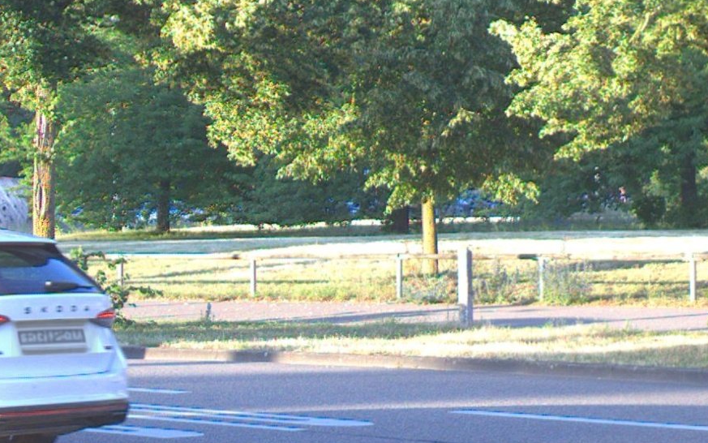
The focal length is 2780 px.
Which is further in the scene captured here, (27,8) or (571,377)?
(27,8)

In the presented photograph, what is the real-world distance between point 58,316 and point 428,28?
80.3 ft

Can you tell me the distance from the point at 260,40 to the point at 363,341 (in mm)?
4162

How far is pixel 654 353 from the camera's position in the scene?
2722cm

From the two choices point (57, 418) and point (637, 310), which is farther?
point (637, 310)

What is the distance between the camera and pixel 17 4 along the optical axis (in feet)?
113

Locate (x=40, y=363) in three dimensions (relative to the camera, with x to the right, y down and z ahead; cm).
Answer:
(-164, 74, 1452)

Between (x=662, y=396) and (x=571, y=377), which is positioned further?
(x=571, y=377)

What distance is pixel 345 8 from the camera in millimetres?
33107

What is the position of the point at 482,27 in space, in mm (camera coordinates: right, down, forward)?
(1731, -2590, 37615)

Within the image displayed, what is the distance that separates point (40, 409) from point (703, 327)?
59.9 ft

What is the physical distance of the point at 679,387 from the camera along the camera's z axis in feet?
80.1

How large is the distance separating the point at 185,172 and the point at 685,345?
49135 mm

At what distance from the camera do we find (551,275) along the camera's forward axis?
40.9 m

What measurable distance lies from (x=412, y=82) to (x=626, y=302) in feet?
16.3

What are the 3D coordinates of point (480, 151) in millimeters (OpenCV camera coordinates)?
(1834, -1015, 40462)

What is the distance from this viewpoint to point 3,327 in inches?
566

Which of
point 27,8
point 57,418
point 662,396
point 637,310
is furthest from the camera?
point 637,310

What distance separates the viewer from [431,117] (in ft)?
126

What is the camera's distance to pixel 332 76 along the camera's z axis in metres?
33.5

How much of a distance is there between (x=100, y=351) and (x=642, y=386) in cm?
1046

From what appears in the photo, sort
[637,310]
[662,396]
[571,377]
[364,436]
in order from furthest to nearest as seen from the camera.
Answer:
[637,310], [571,377], [662,396], [364,436]

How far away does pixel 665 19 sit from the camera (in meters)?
26.5
